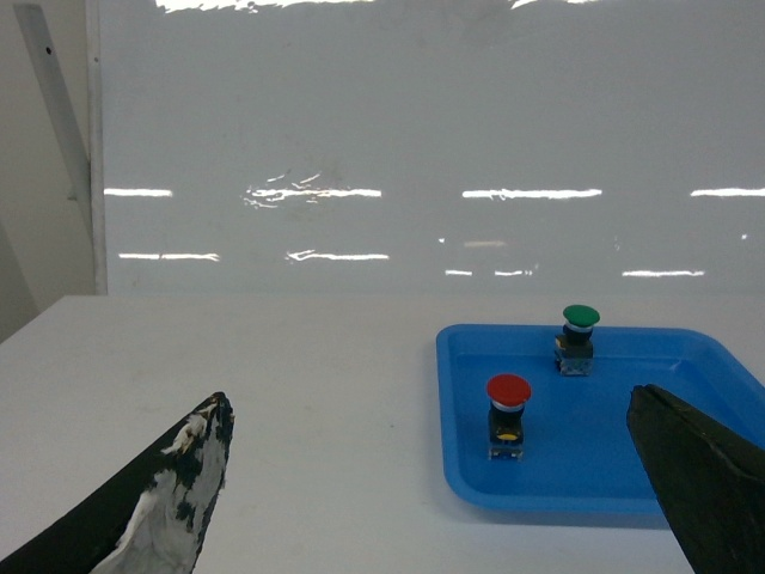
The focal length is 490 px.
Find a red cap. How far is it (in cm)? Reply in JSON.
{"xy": [508, 389], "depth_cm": 41.3}
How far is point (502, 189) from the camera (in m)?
0.718
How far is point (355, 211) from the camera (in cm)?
72.8
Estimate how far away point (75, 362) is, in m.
0.588
